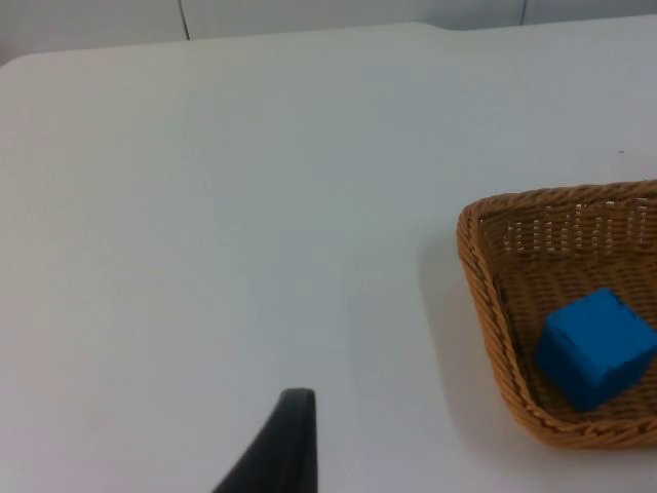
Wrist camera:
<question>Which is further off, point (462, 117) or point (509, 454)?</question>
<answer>Given point (462, 117) and point (509, 454), the farther one from the lens is point (462, 117).</answer>
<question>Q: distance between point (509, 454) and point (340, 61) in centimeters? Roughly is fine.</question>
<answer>The straight-line distance between point (509, 454) and point (340, 61) is 46 cm.</answer>
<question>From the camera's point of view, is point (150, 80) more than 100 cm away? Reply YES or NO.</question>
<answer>NO.</answer>
